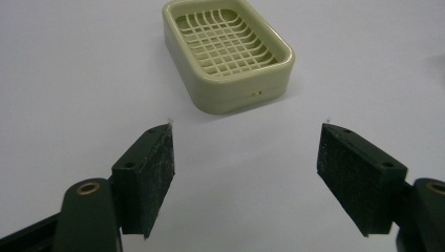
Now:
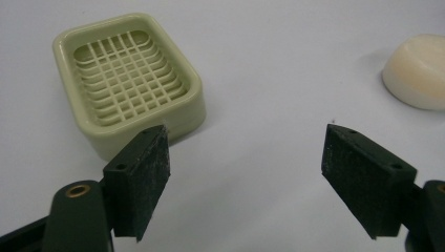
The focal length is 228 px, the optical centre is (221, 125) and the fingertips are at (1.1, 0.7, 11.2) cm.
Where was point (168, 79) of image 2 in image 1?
[257, 51]
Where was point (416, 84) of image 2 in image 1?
out of view
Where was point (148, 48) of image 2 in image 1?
[237, 25]
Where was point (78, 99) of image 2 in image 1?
[191, 53]
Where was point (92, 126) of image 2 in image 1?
[203, 73]
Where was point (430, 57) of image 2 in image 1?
out of view
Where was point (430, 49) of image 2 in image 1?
out of view
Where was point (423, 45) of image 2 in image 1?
out of view
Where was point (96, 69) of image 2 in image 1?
[193, 36]
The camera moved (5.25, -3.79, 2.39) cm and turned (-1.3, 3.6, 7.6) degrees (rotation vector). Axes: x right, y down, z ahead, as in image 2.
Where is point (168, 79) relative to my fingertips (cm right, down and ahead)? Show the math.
In image 1: (257, 51)
Lens distortion: small
Without the rotation = (257, 51) rotated by (1.3, -3.6, -7.6) degrees = (232, 43)
Disparity in x = 232 - 168 = 64 px
Pixels from centre = 232 - 221 = 11 px
Depth = (focal length · move right - pixels from centre · move ahead) / disparity = (228 · 5.25 - 11 · 2.39) / 64 = (1197 - 26.29) / 64 = 1170.71 / 64 = 18.3 cm
Right of the camera = (x - centre x) · depth / focal length = (168 - 221) · 18.3 / 228 = -4.3 cm
Down from the camera = (y - centre y) · depth / focal length = (79 - 125) · 18.3 / 228 = -3.7 cm
Offset = (right, down, depth) - fingertips = (-4.3, -3.7, 18.3) - (1.1, 0.7, 11.2) = (-5.4, -4.4, 7.1) cm
Between the fingers? no
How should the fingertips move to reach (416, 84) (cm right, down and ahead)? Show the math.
In image 1: out of view, so can't triangulate
Depth by eye ≈ 18.0 cm
Right of the camera ≈ 15.6 cm
Down from the camera ≈ -3.3 cm
Offset = (right, down, depth) - fingertips = (15.6, -3.3, 18.0) - (1.1, 0.7, 11.2) = (14.5, -4.0, 6.8) cm
Between the fingers? no
